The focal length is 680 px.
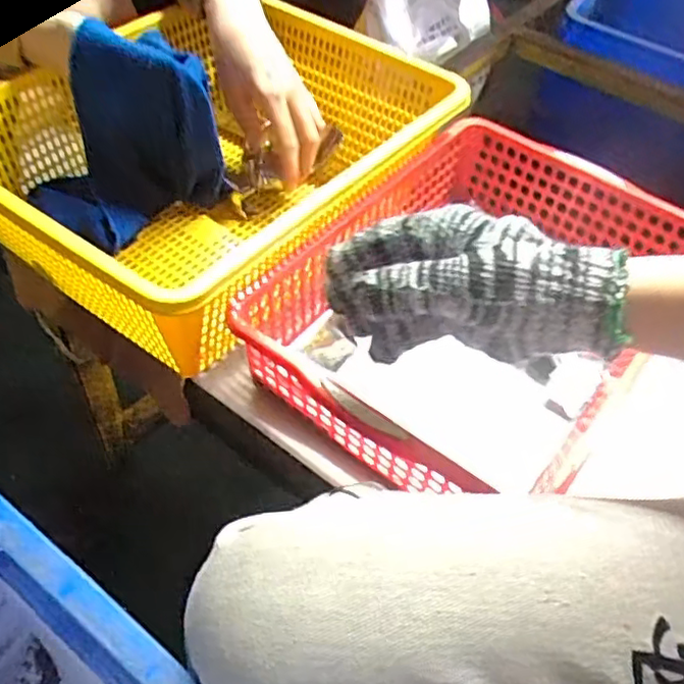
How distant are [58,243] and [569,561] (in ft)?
1.19

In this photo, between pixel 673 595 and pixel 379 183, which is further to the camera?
pixel 379 183

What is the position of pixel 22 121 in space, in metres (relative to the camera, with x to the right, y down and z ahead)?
(-0.276, -0.190, 0.584)

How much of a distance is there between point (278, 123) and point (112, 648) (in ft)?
1.57

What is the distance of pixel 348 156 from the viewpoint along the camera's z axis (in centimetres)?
72.9

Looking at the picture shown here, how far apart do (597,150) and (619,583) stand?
143.0 centimetres

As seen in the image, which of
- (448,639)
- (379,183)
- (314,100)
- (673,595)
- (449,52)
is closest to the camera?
(448,639)

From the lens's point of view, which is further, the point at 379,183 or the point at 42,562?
the point at 379,183

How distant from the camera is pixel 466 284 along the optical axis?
1.101 ft

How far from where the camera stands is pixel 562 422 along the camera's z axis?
56.2 centimetres

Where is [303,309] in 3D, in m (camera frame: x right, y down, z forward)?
(-0.033, -0.027, 0.567)

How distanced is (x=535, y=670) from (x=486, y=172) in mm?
522

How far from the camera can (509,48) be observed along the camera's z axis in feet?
4.35

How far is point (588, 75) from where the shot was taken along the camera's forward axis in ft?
4.08

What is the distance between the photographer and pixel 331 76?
694 mm

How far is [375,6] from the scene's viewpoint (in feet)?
3.73

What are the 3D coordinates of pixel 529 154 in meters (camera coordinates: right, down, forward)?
(0.177, -0.177, 0.651)

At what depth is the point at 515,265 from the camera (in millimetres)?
332

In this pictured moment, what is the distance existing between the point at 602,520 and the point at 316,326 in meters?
0.30

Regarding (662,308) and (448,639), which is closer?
(448,639)

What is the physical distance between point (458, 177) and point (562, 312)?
14.79 inches

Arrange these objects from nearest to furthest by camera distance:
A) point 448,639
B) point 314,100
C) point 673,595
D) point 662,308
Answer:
point 448,639, point 673,595, point 662,308, point 314,100

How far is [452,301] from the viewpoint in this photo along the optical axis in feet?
1.11
